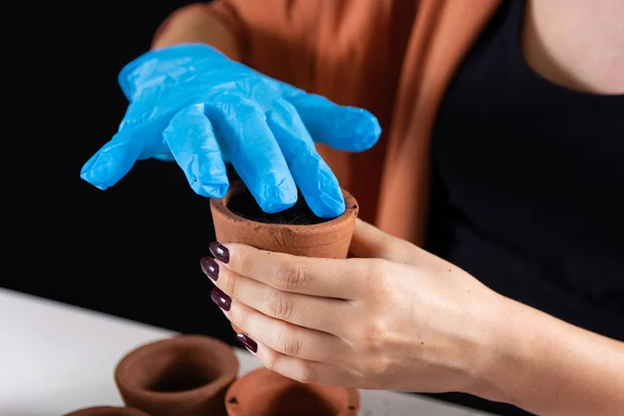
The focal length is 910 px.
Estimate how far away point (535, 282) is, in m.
0.655
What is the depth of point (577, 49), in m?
0.595
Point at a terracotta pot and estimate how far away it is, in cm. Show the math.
Location: (285, 234)
Opposite edges: (212, 221), (351, 237)
Apparent size = √((351 - 212)² + (237 - 221)²) = 140 px
Physical size ≈ 7.4 cm
Distance = focal length · physical size / apparent size = 910 · 7.4 / 140 = 48.1 cm
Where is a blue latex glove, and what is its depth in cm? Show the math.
Location: (230, 129)
Opposite edges: (128, 110), (371, 146)
Apparent size = √((371 - 128)² + (146 - 110)²) = 246 px
Physical size ≈ 14.4 cm
Distance = focal length · physical size / apparent size = 910 · 14.4 / 246 = 53.3 cm
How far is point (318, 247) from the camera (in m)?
0.485
